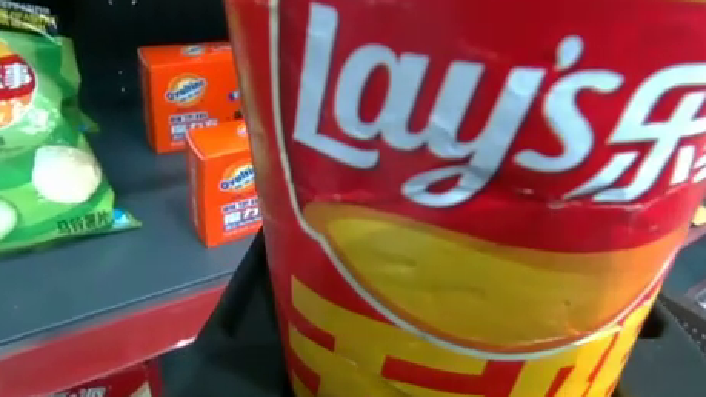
Judging by eye, the surface at [637, 273] is 6 centimeters from the camera.
The distance from the camera to the surface at [303, 350] exceeds that to the surface at [329, 110] by 2 centimeters.
The surface at [526, 280] sits 5 centimeters from the camera.
Measured from the camera, the surface at [208, 299] is 42 centimeters away.
Between the surface at [328, 316] and the surface at [196, 239], the one more in the foreground is the surface at [328, 316].
The actual distance between the surface at [196, 239] and the surface at [208, 299] is close to 6 centimeters.
From the surface at [329, 110] to the surface at [328, 316] it is 3 centimeters.
